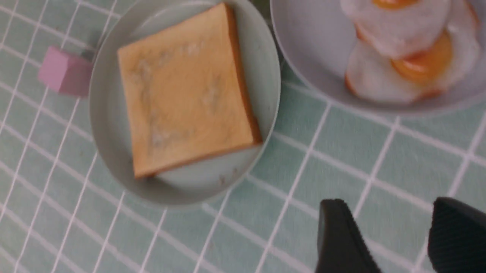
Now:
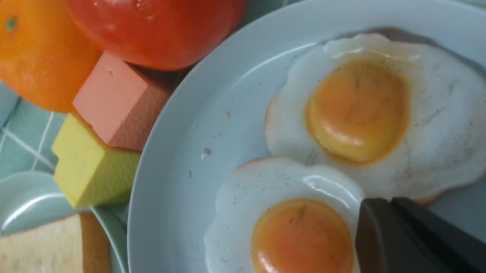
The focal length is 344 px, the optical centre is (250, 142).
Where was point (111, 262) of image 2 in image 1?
[241, 40]
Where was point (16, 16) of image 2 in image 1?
out of view
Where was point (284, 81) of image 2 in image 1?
out of view
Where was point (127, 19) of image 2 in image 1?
out of view
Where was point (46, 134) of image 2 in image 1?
out of view
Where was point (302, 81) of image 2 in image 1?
out of view
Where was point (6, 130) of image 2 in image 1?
out of view
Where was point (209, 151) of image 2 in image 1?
out of view
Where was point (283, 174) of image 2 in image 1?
out of view
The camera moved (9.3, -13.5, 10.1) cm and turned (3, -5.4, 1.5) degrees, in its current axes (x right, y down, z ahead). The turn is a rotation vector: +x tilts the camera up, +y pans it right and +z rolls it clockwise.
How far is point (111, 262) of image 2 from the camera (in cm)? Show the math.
In image 1: (241, 40)
Lens distortion: small
With the camera's turn undone = (241, 40) rotated by (-3, 5.4, -1.5) degrees = (271, 59)
Disparity in y = 59 − 262 = -203 px
Pixels from centre = 59 − 142 = -83 px
Depth = (focal length × move down − pixels from centre × move ahead) / disparity = (344 × (-13.5) − (-83) × 10.1) / (-203) = (-4644 − (-838.3)) / (-203) = -3805.7 / (-203) = 18.7 cm
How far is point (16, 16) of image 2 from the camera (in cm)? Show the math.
In image 1: out of view, so can't triangulate
Depth by eye ≈ 16.3 cm
